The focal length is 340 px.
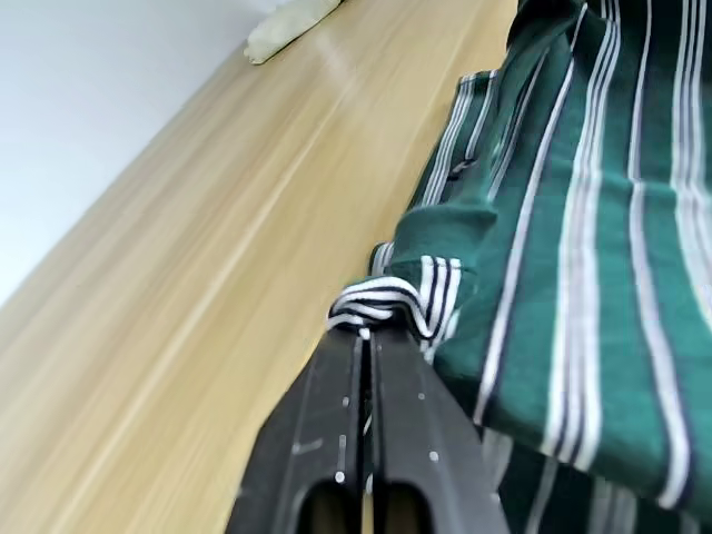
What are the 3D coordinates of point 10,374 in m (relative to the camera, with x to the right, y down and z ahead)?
(-0.390, 0.094, 0.368)

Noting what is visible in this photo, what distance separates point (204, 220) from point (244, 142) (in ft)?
0.44

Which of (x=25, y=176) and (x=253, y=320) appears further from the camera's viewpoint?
(x=25, y=176)

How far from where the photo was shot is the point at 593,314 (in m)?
0.09

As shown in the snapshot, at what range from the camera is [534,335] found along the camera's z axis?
0.290ft

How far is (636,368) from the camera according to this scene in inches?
3.03

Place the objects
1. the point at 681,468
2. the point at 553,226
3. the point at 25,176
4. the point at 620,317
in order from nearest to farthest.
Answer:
the point at 681,468
the point at 620,317
the point at 553,226
the point at 25,176

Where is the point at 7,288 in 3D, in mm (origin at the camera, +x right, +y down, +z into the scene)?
(-542, -2, 508)

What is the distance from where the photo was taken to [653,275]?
9.1 centimetres

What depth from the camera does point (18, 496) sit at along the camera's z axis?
0.799 feet

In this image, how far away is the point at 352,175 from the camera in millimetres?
268

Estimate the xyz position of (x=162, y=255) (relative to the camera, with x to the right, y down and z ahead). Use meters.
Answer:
(-0.207, -0.036, 0.352)

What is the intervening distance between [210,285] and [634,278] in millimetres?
272

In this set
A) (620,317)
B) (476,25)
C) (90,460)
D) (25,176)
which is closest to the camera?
(620,317)

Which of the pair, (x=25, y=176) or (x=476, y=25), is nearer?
(x=476, y=25)

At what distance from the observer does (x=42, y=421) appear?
0.28 m

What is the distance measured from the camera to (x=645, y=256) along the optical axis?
0.313 feet

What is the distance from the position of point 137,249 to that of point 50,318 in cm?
13.7

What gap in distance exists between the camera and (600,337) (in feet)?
0.27

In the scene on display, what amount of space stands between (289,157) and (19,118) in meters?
0.47

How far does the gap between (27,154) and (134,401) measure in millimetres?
516

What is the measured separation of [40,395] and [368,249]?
13.38 inches

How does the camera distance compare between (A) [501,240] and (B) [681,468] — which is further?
(A) [501,240]
